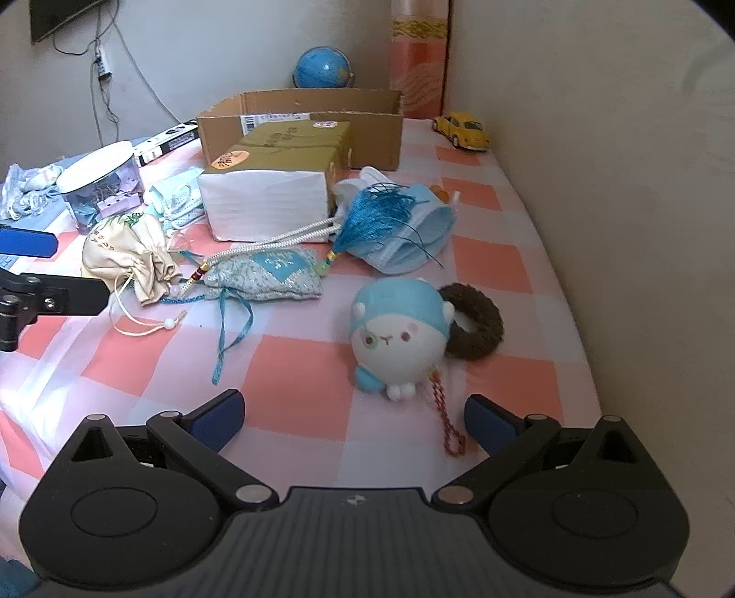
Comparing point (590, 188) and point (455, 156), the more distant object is point (455, 156).
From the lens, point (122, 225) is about 195 millimetres away.
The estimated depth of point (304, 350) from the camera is 180 millimetres.
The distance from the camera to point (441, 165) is 357 millimetres.
